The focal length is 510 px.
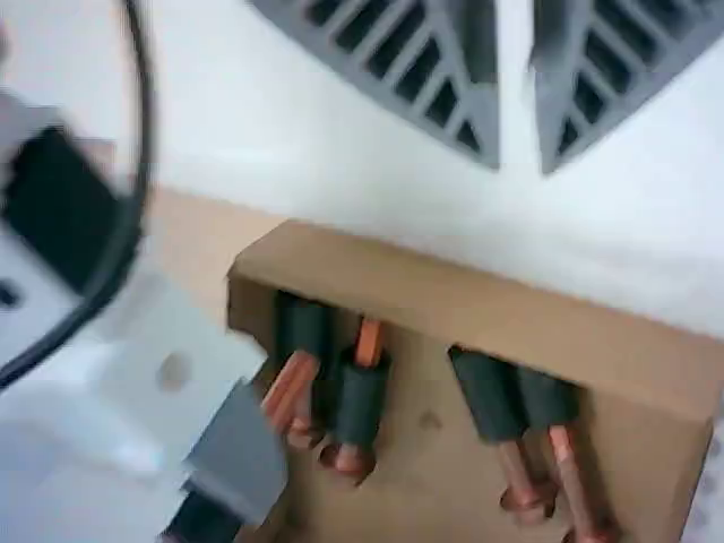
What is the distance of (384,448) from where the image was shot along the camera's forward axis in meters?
0.287

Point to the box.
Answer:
(475, 306)

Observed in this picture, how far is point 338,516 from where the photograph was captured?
300 mm

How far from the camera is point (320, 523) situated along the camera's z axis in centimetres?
30.4
